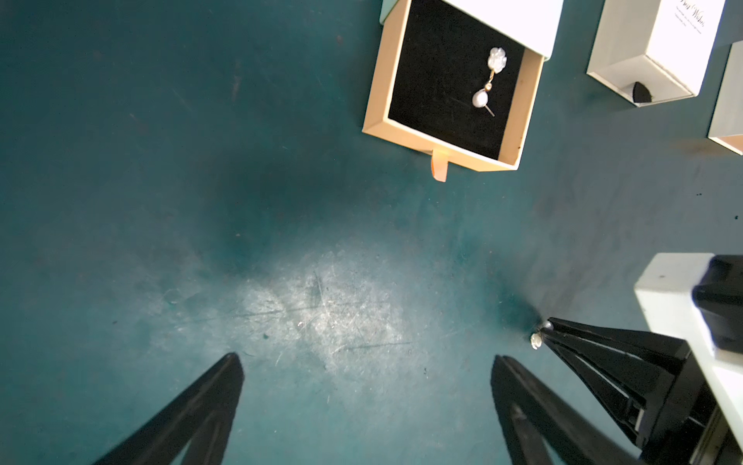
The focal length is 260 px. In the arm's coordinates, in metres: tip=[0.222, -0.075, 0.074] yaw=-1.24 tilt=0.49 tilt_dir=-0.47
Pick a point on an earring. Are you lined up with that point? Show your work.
Earring: at (496, 60)
Going straight down, the gripper lands at: (330, 301)
Error right in the image ≈ 0.091 m
Error up in the image ≈ 0.129 m
Image right, in the arm's axes = (cos(yaw), sin(yaw)) = (cos(-1.24), sin(-1.24)) = (0.325, -0.946)
Image up, in the arm's axes = (-sin(yaw), cos(yaw)) = (0.946, 0.325)
Move = error right · image right + error up · image up = 0.091 · (0.325, -0.946) + 0.129 · (0.946, 0.325) = (0.152, -0.044) m
New position = tip + move = (0.222, -0.075) + (0.152, -0.044) = (0.374, -0.119) m
Length of the move = √(0.152² + (-0.044)²) = 0.158 m
Lined up (within 0.02 m)? 0.158 ≥ 0.02, so no
